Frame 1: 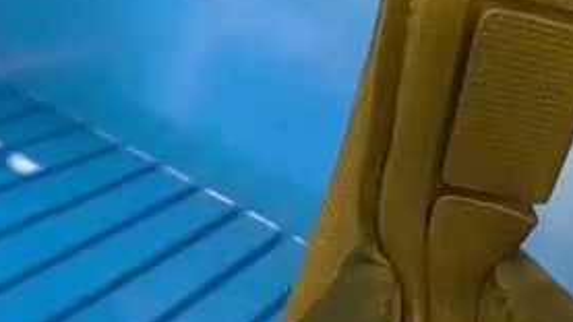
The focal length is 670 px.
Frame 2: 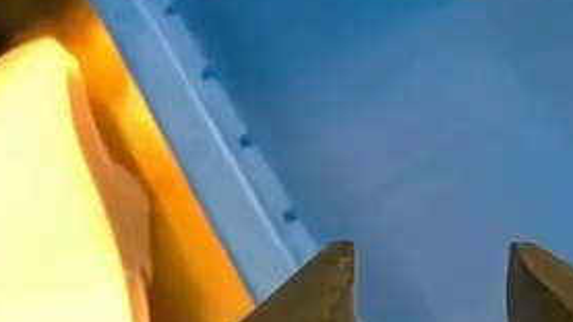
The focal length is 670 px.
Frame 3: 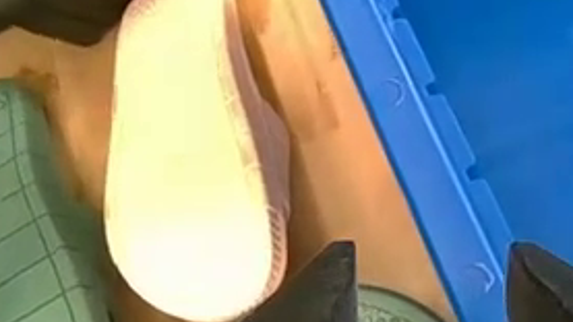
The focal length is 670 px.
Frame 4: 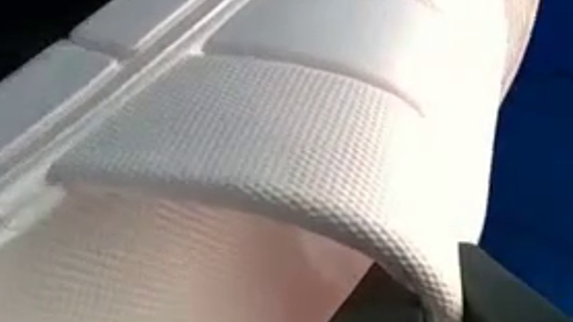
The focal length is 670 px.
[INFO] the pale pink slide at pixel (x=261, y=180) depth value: 0.083m
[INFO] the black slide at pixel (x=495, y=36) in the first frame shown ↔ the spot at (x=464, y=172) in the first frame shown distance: 0.019m
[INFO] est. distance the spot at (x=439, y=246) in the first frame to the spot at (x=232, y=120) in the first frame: 0.299m
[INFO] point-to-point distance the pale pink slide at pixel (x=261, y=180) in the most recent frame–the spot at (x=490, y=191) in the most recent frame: 0.166m
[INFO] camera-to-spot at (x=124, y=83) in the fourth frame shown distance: 0.097m
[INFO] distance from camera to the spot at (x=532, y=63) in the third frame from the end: 0.425m
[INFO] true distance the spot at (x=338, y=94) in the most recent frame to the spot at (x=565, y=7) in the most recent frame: 0.137m
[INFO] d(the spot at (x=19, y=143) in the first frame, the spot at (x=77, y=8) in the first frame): 0.088m
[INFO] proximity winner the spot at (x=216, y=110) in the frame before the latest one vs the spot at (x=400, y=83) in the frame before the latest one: the spot at (x=400, y=83) in the frame before the latest one
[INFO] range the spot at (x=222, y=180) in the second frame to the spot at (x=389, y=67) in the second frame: 0.249m
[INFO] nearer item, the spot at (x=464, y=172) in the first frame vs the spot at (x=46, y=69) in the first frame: the spot at (x=464, y=172) in the first frame
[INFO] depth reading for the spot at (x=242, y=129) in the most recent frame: 0.089m
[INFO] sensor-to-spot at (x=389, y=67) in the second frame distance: 0.446m
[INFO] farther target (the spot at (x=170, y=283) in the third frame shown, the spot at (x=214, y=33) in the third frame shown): the spot at (x=214, y=33) in the third frame shown
